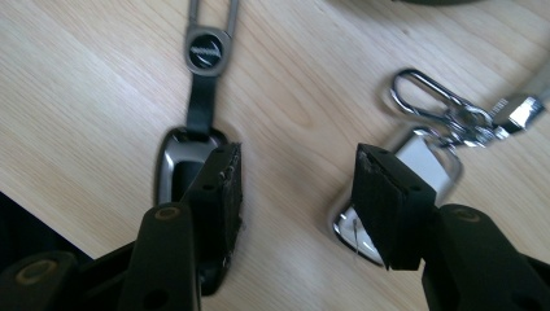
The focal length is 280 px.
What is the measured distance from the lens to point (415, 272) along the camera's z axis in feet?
0.50

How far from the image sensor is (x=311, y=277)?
0.510 ft

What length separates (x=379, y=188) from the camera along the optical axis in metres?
0.08

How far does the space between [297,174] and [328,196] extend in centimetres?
2.0

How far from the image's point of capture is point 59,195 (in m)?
0.15

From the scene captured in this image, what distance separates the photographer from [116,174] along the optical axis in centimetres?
14.6

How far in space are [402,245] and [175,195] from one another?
0.10 meters

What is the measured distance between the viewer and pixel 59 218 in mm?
152

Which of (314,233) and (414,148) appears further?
(314,233)

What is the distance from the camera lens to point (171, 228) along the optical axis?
0.07m

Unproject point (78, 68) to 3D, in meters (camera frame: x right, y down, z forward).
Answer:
(-0.096, -0.043, 0.137)

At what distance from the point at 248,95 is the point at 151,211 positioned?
3.19 inches

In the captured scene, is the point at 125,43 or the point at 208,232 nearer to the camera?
the point at 208,232

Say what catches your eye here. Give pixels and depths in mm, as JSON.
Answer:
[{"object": "fob", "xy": [171, 161], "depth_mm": 131}]

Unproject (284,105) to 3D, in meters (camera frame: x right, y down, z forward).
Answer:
(0.005, -0.024, 0.138)

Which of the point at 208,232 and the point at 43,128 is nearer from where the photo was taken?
the point at 208,232

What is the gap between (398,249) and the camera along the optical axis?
7.5 centimetres

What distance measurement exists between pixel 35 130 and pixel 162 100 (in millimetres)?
69
